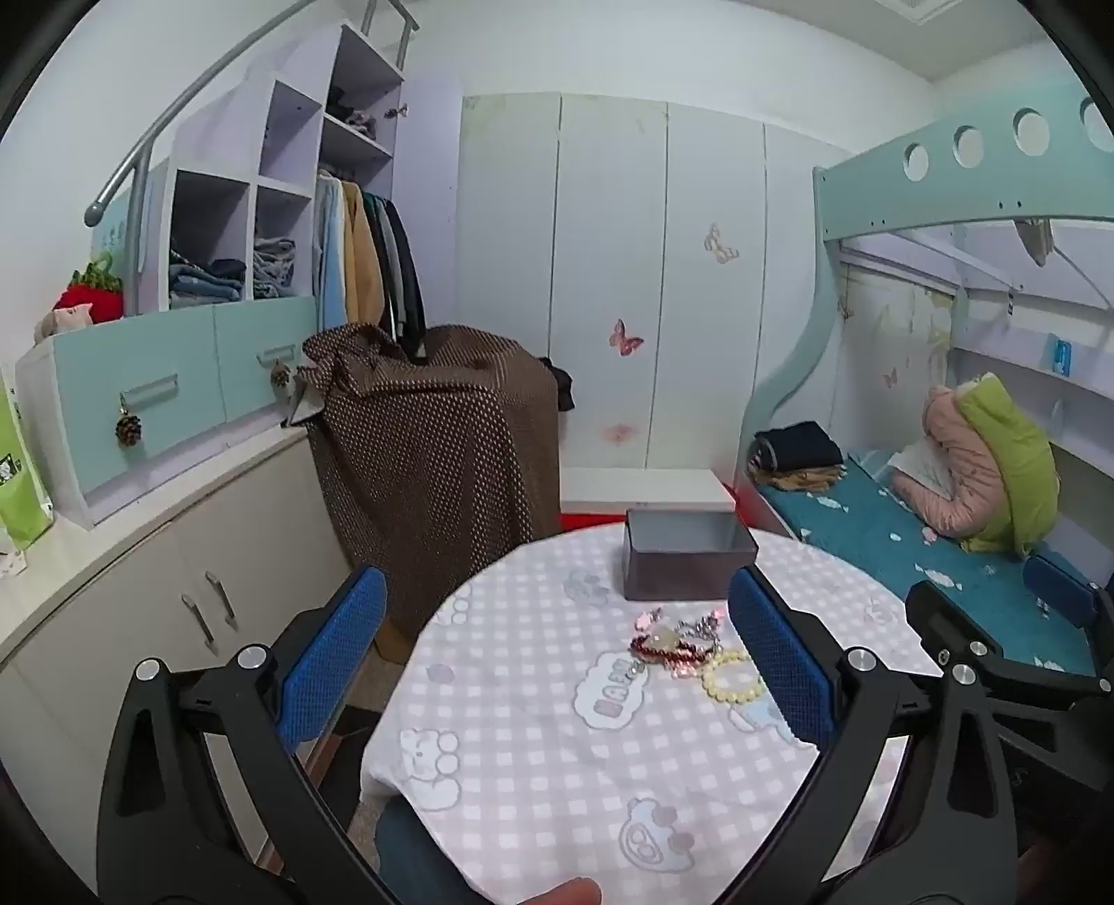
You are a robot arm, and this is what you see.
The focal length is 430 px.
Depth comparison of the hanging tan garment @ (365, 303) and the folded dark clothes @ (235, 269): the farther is the hanging tan garment.
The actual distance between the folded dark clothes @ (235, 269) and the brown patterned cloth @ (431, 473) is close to sixty-three centimetres.
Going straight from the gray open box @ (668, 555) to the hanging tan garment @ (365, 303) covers one hundred three centimetres.
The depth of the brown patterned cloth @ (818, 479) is one hundred thirty-one centimetres.
